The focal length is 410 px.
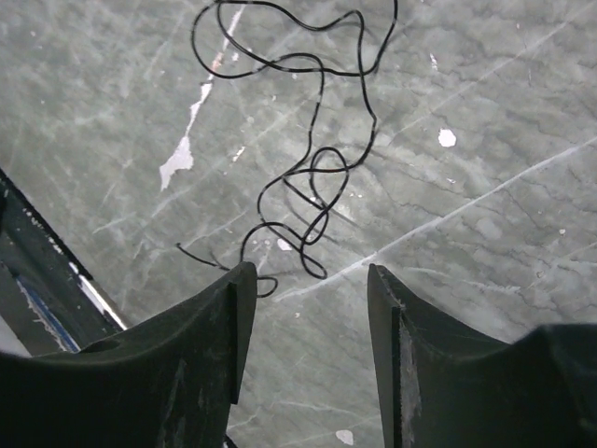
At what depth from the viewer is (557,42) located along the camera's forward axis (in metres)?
0.13

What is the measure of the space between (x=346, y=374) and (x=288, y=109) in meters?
0.13

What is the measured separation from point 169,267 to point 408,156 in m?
0.17

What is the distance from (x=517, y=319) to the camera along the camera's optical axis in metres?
0.16

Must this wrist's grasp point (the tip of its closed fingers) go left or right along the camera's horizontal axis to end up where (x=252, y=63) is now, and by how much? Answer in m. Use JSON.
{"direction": "left", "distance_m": 0.027}

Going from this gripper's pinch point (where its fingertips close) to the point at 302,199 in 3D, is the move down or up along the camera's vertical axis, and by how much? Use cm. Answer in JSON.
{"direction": "up", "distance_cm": 3.0}

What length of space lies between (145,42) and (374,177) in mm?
155

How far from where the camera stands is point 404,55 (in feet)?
0.52

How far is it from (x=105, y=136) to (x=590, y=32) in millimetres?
260

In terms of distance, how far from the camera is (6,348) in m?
0.39

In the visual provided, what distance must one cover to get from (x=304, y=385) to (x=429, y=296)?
9.0 centimetres

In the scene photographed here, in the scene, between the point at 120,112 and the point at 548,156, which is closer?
the point at 548,156

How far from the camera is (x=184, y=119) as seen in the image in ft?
0.75

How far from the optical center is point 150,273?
269mm

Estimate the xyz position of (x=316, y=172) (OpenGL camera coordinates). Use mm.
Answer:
(8, 23, -179)

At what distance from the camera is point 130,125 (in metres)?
0.25

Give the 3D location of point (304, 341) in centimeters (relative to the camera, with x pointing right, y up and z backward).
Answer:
(0.4, -6.2, -21.3)

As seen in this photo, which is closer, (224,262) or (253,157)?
(253,157)

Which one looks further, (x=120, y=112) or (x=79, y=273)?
(x=79, y=273)

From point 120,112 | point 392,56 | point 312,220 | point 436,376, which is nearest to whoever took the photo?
point 436,376

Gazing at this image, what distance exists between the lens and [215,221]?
230 millimetres

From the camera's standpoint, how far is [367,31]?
0.17 m

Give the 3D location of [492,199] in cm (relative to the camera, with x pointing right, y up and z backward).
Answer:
(7.6, 1.0, -15.2)

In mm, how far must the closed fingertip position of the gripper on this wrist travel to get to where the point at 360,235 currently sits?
45

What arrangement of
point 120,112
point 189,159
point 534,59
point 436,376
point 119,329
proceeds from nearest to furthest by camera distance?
point 436,376, point 534,59, point 189,159, point 120,112, point 119,329

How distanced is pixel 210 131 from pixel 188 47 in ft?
0.15

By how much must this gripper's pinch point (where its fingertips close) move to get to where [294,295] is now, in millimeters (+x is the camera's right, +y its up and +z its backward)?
(-7, -19, -62)
